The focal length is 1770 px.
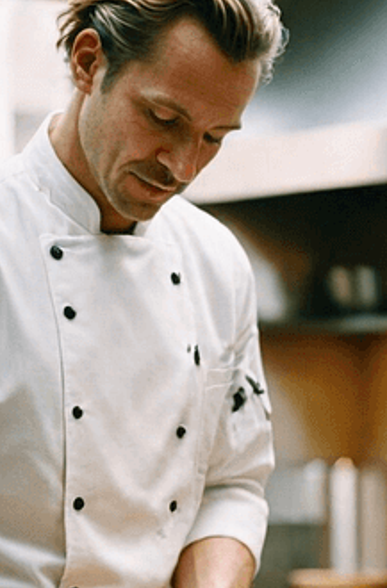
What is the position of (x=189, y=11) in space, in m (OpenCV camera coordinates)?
(0.00, -0.35, 2.22)

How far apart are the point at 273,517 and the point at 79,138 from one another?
2239 mm

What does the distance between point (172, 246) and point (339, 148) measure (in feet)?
5.49

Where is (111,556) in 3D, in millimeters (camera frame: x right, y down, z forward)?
(-111, 355, 2382)

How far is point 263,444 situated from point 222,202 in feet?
6.39

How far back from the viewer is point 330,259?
4875 mm

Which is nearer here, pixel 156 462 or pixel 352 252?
pixel 156 462

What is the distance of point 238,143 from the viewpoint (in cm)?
442

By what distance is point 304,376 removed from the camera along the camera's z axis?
4.75 meters

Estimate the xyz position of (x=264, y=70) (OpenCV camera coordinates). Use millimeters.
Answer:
(93, -293, 2350)

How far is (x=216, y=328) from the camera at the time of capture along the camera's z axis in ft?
8.59

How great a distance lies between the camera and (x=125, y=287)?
2488mm

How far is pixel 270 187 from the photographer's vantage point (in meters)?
4.36

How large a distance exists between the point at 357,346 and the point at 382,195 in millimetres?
424

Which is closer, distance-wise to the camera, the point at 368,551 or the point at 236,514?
the point at 236,514

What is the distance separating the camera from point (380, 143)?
162 inches

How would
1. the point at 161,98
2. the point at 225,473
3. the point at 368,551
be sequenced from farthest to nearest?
the point at 368,551 → the point at 225,473 → the point at 161,98

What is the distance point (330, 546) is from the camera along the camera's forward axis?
176 inches

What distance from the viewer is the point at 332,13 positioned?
15.4 ft

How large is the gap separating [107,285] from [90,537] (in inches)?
13.9

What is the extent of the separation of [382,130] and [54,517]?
197 centimetres

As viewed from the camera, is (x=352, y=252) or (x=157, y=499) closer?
(x=157, y=499)

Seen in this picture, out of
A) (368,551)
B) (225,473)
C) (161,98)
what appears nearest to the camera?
(161,98)
